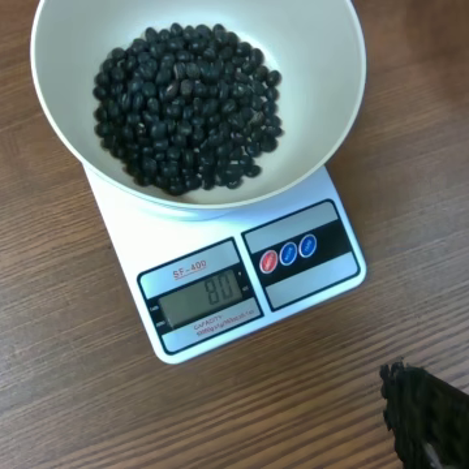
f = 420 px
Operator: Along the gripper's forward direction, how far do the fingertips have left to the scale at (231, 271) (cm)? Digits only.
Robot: 16.5
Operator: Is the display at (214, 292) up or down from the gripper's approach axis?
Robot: down
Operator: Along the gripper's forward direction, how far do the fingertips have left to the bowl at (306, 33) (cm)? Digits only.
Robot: 20.8
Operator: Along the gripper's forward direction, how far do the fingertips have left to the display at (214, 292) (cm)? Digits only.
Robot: 15.8
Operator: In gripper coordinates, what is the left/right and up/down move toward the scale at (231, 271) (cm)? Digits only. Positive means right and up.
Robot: [2.0, -6.9]
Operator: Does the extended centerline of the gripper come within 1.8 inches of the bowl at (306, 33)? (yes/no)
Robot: No.
